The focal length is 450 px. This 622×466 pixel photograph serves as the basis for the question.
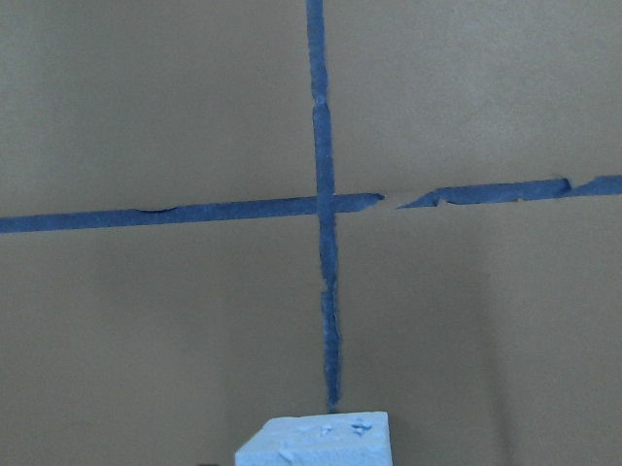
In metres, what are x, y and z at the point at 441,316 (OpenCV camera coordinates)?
(0.067, 0.044, 0.232)

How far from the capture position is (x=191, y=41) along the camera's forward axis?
0.28 meters

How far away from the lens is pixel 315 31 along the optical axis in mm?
267

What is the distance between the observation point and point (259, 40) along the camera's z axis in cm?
27.2

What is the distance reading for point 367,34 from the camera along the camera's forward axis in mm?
261

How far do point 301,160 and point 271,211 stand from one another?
0.03 meters

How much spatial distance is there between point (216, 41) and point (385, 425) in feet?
0.77

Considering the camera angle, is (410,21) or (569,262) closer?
(569,262)

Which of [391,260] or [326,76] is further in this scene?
[326,76]

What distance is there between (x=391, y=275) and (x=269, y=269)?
6.6cm

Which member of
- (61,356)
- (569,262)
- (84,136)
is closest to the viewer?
(569,262)

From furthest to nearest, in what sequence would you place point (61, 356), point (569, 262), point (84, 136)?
1. point (84, 136)
2. point (61, 356)
3. point (569, 262)

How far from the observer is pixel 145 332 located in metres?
0.25

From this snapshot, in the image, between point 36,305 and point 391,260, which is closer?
point 391,260

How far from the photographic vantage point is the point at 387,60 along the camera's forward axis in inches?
10.13

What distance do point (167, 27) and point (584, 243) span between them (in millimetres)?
272

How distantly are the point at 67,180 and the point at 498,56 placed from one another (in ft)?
0.86

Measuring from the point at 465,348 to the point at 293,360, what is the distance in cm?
8.8

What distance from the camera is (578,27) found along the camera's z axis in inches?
9.64

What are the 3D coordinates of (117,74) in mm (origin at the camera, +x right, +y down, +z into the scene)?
(-123, -99, 283)

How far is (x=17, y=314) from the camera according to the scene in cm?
26.7

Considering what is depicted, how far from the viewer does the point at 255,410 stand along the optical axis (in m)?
0.24

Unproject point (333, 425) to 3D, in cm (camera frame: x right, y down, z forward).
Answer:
(1.0, 8.8, 20.3)
